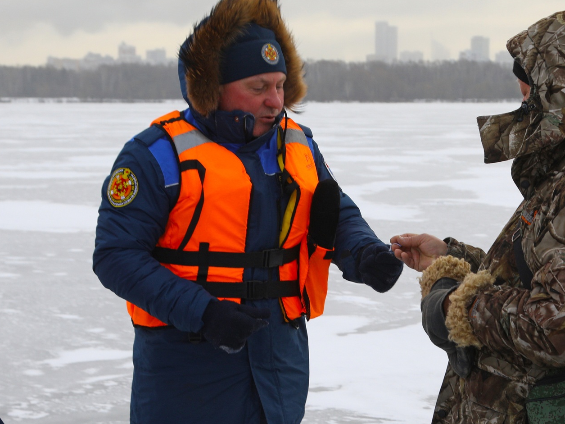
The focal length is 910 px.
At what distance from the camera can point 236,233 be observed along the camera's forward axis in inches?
83.3

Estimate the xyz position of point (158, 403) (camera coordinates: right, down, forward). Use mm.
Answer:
(-289, 446, 2106)

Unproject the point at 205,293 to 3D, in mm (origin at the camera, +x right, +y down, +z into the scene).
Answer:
(-169, 180, 2000)

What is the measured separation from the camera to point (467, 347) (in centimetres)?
183

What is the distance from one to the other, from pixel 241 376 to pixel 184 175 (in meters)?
0.49

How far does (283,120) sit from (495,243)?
0.70 meters

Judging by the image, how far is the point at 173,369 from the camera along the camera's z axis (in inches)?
83.3

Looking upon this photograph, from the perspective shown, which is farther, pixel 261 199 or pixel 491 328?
pixel 261 199

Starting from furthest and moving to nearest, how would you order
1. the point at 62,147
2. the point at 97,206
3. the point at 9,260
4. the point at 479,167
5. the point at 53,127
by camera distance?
the point at 53,127
the point at 62,147
the point at 479,167
the point at 97,206
the point at 9,260

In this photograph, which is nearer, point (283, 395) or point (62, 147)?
point (283, 395)

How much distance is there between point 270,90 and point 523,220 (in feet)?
2.43

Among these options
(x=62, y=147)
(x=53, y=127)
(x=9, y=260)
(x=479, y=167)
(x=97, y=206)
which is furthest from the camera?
(x=53, y=127)

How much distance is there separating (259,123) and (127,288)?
0.52 meters

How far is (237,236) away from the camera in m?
2.12

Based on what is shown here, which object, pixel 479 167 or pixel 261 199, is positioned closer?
pixel 261 199

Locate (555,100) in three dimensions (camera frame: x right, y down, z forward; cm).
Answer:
(50, -20, 168)

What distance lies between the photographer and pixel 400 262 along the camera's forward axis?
7.62 ft

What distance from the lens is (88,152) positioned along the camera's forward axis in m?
17.8

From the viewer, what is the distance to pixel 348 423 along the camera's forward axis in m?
3.91

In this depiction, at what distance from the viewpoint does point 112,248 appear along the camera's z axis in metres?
2.05

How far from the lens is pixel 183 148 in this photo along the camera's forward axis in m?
2.11

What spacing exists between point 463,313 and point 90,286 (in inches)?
193

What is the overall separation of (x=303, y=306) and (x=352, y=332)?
10.1 ft
